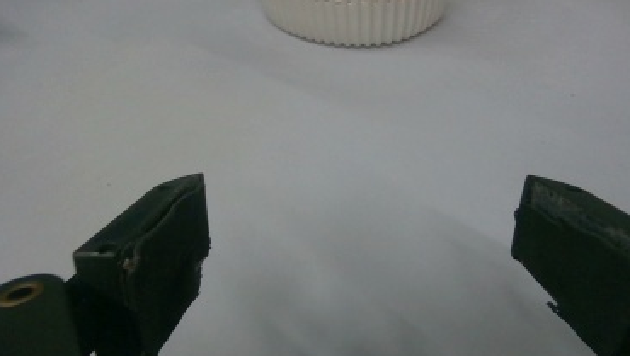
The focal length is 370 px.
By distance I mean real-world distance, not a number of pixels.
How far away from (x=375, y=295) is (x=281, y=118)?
0.116m

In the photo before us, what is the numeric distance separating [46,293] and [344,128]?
0.161 m

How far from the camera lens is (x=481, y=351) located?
0.120 m

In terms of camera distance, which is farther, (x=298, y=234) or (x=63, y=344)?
(x=298, y=234)

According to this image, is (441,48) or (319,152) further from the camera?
(441,48)

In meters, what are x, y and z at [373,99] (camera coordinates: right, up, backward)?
(0.034, 0.046, -0.215)

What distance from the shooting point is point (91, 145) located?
0.211 m

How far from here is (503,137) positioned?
0.605 ft

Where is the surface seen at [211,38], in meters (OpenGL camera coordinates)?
(-0.080, 0.108, -0.287)

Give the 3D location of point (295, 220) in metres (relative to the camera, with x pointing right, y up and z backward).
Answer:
(-0.008, -0.019, -0.162)

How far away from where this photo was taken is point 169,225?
7.2 centimetres

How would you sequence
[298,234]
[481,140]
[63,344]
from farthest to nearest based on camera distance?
[481,140] → [298,234] → [63,344]

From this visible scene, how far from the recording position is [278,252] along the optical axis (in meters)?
0.152

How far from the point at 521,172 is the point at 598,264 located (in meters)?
0.111

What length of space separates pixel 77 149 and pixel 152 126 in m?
0.042

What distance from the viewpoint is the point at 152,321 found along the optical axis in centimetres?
6.6

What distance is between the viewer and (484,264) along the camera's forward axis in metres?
0.139

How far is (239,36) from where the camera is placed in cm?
28.4

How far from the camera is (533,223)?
84mm

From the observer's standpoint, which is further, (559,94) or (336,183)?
(559,94)

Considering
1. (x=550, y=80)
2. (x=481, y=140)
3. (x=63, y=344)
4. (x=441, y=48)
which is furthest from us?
(x=441, y=48)

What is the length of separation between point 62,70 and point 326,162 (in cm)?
22.2
